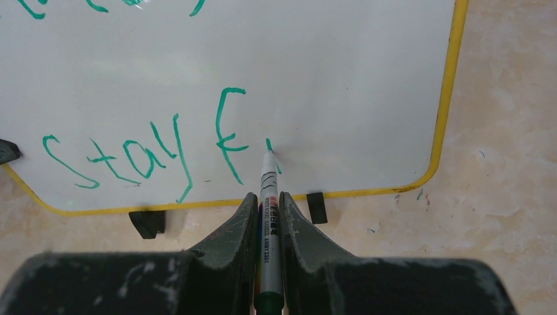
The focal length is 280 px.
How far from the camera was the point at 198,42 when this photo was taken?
0.17m

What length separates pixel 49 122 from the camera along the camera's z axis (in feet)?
0.69

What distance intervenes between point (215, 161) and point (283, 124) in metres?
0.06

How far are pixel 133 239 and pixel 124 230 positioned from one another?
0.01 meters

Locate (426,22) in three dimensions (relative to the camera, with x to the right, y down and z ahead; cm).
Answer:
(7.9, -7.3, 15.1)

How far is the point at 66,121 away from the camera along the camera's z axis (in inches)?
8.25

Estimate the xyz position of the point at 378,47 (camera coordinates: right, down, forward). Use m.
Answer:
(0.056, -0.064, 0.161)

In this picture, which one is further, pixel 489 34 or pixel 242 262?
pixel 489 34

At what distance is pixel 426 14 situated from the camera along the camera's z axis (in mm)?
148

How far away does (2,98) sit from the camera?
20.2 cm

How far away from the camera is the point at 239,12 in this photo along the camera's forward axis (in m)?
0.16

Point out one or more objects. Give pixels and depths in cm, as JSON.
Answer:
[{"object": "marker", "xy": [268, 187], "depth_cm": 15.2}]

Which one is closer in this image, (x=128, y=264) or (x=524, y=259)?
(x=128, y=264)

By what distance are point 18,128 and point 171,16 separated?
0.534 feet

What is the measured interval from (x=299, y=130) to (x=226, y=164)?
0.211 feet

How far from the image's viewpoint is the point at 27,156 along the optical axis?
0.23m

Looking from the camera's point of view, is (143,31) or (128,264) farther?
(143,31)

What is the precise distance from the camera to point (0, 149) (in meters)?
0.22
